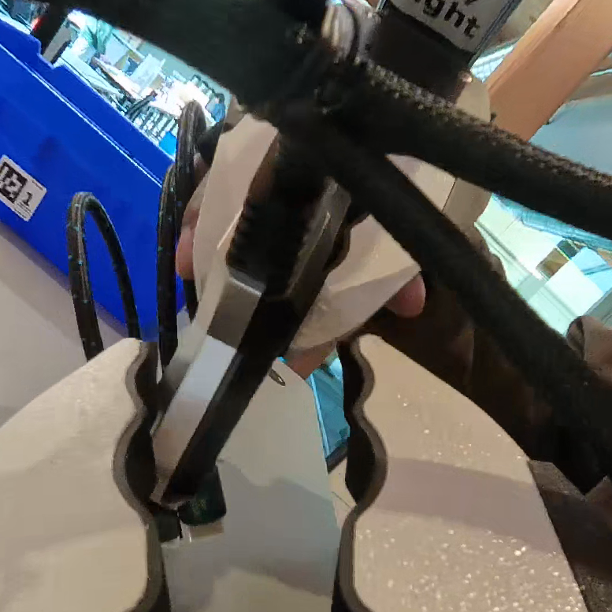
**Question:** distance from camera to the blue bin at <5, 120>?
**Answer:** Roughly 46.7cm from the viewpoint.

**Question:** Which one is closer to the lens, point <412, 59> or the hub at <194, 398>, in this image?
**Answer:** The hub at <194, 398>, I think.

**Question:** Which has the larger distance to the camera, point <187, 26> or point <153, 427>?
**Answer:** Probably point <153, 427>.

**Question:** From the blue bin at <5, 120>, how far is the hub at <194, 398>?
**Answer:** Looks like 42.1cm.

**Question:** So how far away from us is point <369, 141> in this picture?
**Answer:** It's about 8.7cm away.

**Question:** which is deeper point <584, 588> or point <2, 80>
**Answer:** Point <2, 80> is the more distant one.

**Question:** How far is point <132, 101> from where the picture was taken?
**Answer:** About 441.3cm.

